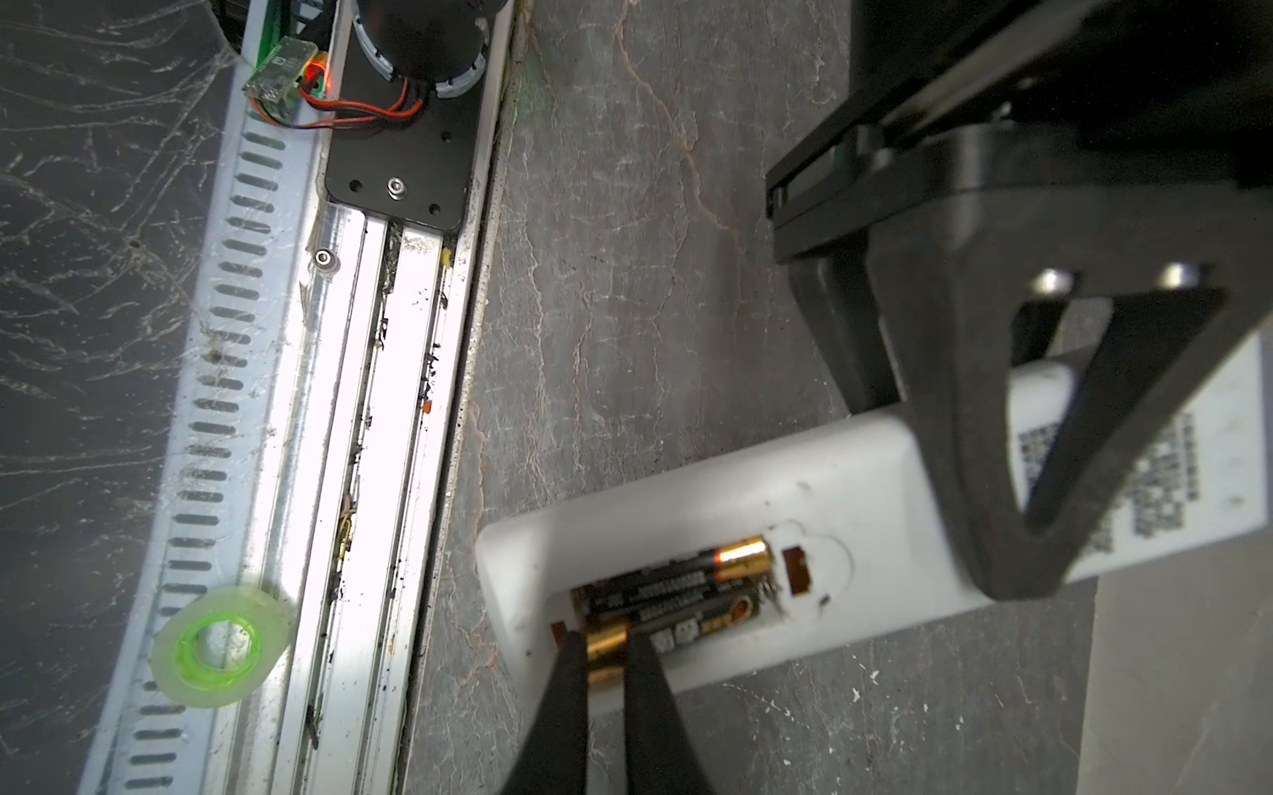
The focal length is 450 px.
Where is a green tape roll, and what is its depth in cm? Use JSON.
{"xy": [192, 680], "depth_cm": 21.2}
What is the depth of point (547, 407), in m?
0.287
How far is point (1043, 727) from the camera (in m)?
0.472
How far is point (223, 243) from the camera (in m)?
0.227
